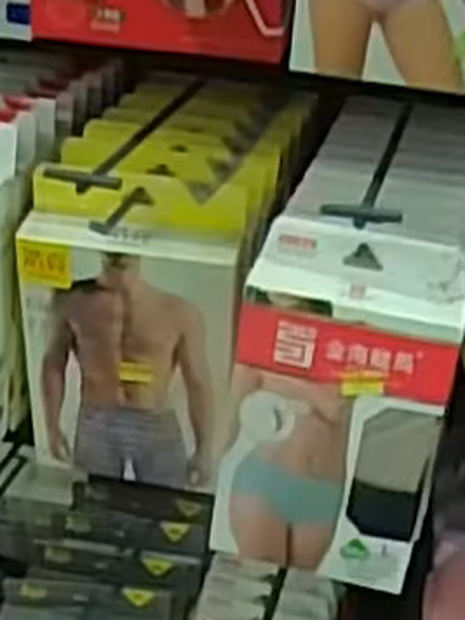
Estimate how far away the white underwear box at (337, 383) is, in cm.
64.7
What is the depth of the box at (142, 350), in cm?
73.4
